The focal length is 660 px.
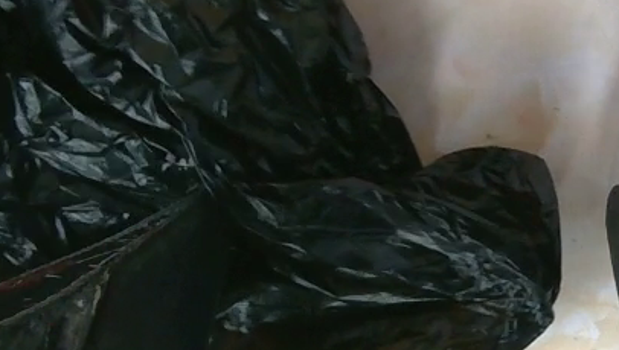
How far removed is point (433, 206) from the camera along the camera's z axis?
126mm

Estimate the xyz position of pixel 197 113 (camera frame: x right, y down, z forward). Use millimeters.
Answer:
(-20, -12, 129)

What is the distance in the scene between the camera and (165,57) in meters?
0.129

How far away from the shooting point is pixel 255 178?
132mm

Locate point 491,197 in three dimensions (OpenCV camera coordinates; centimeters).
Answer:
(3.6, 0.5, 13.0)

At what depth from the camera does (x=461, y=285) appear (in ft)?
0.420

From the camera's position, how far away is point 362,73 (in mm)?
135

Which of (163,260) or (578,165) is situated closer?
(163,260)

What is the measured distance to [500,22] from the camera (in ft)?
0.454

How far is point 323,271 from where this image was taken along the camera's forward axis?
0.433 feet

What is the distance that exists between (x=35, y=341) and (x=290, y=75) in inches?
2.61

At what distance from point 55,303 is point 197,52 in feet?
0.179

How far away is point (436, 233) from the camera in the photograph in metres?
0.124

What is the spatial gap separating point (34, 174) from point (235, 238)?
0.139ft

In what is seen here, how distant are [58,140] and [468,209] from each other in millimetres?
82

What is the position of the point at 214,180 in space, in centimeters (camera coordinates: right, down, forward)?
(-1.7, 0.1, 13.2)

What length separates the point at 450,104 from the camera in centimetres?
14.9

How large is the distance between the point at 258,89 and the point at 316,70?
0.012 meters
